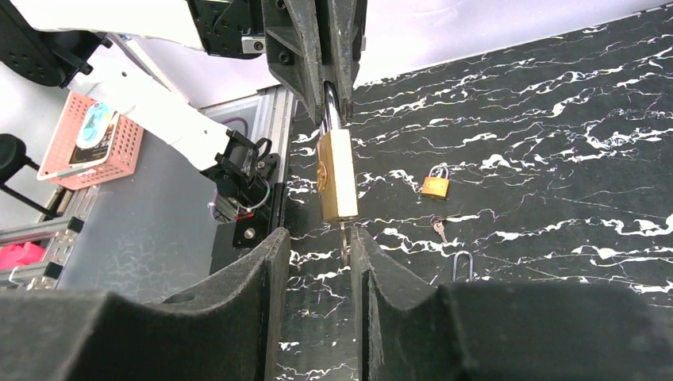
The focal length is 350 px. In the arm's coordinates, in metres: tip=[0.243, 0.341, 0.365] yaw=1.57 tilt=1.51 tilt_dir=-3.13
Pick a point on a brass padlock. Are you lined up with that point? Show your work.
Brass padlock: at (337, 190)
Spot straight below the gripper: (415, 367)
Offset right in the picture ≈ 0.010 m (measured parallel to the ground, though from here the point appears left of the landing spot)
Offset up in the picture ≈ 0.018 m
Picture right, in the arm's axes = (cos(yaw), sin(yaw)) = (cos(1.57), sin(1.57)) = (0.001, 1.000)
Picture up, in the arm's axes = (-sin(yaw), cos(yaw)) = (-1.000, 0.001)
Move = offset right * picture right + offset up * picture up = 0.010 * (0.001, 1.000) + 0.018 * (-1.000, 0.001) = (-0.018, 0.010) m
Goal = tip + move = (0.243, 0.341) + (-0.018, 0.010) = (0.225, 0.351) m
Distance to move = sqrt((-0.018)^2 + 0.010^2) = 0.021 m
Lined up (within 0.02 m)? 0.021 >= 0.02, so no
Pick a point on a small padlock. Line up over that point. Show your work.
Small padlock: at (436, 184)
Spot straight below the gripper: (415, 367)
Offset right in the picture ≈ 0.071 m
Offset up in the picture ≈ 0.248 m
Picture right, in the arm's axes = (cos(yaw), sin(yaw)) = (cos(1.57), sin(1.57)) = (0.001, 1.000)
Picture up, in the arm's axes = (-sin(yaw), cos(yaw)) = (-1.000, 0.001)
Move = offset right * picture right + offset up * picture up = 0.071 * (0.001, 1.000) + 0.248 * (-1.000, 0.001) = (-0.248, 0.071) m
Goal = tip + move = (0.243, 0.341) + (-0.248, 0.071) = (-0.005, 0.412) m
Distance to move = sqrt((-0.248)^2 + 0.071^2) = 0.258 m
Lined up already (within 0.02 m)? 0.258 >= 0.02, so no
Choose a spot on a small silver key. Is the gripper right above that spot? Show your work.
Small silver key: at (438, 225)
Spot straight below the gripper: (415, 367)
Offset right in the picture ≈ 0.062 m
Offset up in the picture ≈ 0.183 m
Picture right, in the arm's axes = (cos(yaw), sin(yaw)) = (cos(1.57), sin(1.57)) = (0.001, 1.000)
Picture up, in the arm's axes = (-sin(yaw), cos(yaw)) = (-1.000, 0.001)
Move = offset right * picture right + offset up * picture up = 0.062 * (0.001, 1.000) + 0.183 * (-1.000, 0.001) = (-0.183, 0.062) m
Goal = tip + move = (0.243, 0.341) + (-0.183, 0.062) = (0.060, 0.403) m
Distance to move = sqrt((-0.183)^2 + 0.062^2) = 0.193 m
Lined up (within 0.02 m)? 0.193 >= 0.02, so no
